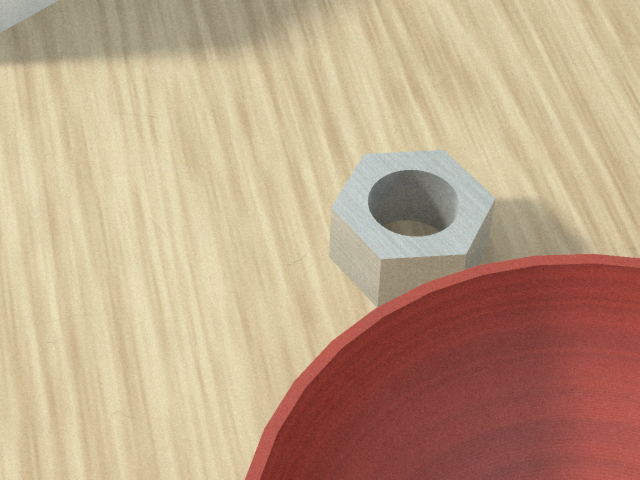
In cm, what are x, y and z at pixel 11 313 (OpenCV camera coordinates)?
(-8.2, 2.0, 39.3)

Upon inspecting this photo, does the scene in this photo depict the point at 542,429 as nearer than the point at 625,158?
Yes

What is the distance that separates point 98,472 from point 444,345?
0.296 ft

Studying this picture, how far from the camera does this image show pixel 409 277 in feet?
1.274

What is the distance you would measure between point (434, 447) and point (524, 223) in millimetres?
93

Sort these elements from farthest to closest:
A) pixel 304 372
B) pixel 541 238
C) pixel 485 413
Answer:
pixel 541 238 > pixel 485 413 > pixel 304 372

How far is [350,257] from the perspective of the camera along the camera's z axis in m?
0.397

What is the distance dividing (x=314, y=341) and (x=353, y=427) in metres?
0.055

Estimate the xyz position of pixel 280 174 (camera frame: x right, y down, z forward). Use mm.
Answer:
(-11, -19, 430)

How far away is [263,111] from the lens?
44.7 cm

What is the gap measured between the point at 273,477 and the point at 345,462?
28 millimetres

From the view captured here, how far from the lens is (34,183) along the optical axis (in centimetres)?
42.5

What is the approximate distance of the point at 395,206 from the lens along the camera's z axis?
1.357 feet

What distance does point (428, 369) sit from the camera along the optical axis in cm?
34.8

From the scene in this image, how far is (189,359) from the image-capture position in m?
0.384

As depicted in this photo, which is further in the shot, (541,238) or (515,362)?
(541,238)

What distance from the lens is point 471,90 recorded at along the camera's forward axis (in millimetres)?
455

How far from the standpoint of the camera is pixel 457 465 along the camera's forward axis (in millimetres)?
351

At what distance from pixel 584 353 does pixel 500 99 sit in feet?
0.394

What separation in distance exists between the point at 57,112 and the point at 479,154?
0.127m

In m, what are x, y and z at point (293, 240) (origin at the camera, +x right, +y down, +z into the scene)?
(-0.007, 0.000, 0.413)

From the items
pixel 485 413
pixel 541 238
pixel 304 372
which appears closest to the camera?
pixel 304 372

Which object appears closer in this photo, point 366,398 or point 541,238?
point 366,398
